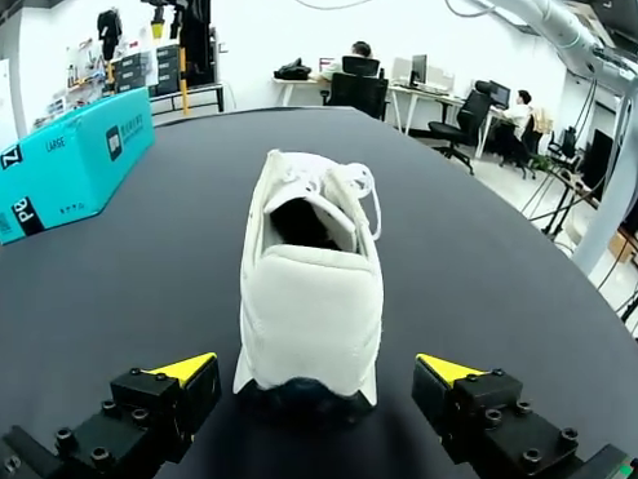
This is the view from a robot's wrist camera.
The z-distance from the camera to point x=129, y=120 is 16.6 inches.
In this image, the depth of point x=138, y=362 is roughly 6.2 inches.
The camera's distance to point x=287, y=328 comes out to 3.7 inches.
Point x=395, y=322 is at a depth of 8.2 inches.
Measured in 3D, the distance from point x=138, y=362 to point x=129, y=120 is 19.6 inches.
From point x=501, y=163 to point x=217, y=477 it is 171.0 inches.
